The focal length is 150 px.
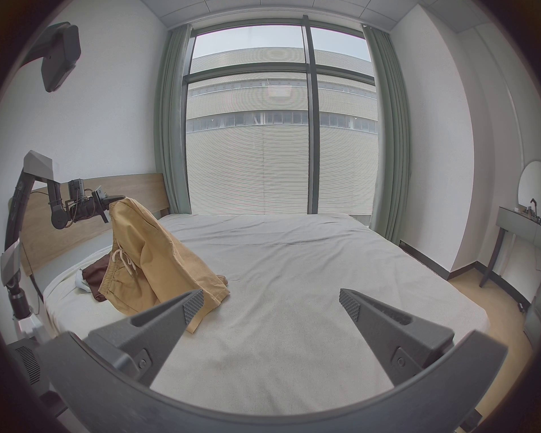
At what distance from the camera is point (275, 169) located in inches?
60.04

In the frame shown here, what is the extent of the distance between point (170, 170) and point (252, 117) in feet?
3.420

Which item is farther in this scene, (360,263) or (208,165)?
(208,165)

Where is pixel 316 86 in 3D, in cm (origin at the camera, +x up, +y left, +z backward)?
(133.4, -47.4, -116.6)

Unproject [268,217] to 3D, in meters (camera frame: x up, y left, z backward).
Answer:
(-0.010, 0.019, -1.386)

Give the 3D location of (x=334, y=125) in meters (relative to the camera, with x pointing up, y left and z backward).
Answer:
(0.939, -0.655, -1.297)

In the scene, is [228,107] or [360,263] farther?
[228,107]

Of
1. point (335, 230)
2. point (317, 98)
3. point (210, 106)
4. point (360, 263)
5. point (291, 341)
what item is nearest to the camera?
point (291, 341)

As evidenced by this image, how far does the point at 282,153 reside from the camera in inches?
58.29

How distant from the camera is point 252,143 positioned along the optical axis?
57.13 inches

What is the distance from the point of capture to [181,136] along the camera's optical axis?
1.335 metres

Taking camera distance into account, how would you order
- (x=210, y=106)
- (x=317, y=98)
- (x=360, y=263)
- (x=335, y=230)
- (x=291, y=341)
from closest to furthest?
(x=291, y=341) → (x=360, y=263) → (x=335, y=230) → (x=317, y=98) → (x=210, y=106)

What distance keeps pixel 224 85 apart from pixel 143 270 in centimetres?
189.5

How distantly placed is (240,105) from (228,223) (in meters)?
1.256

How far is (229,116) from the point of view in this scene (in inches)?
54.07

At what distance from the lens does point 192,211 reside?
1610 millimetres

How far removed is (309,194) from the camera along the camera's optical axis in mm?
1539

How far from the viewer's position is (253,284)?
1.692 ft

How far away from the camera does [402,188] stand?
4.090 ft

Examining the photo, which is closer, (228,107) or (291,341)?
(291,341)

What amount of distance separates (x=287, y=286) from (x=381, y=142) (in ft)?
5.385

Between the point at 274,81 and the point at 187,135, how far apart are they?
115.3 centimetres

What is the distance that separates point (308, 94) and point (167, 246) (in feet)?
5.893
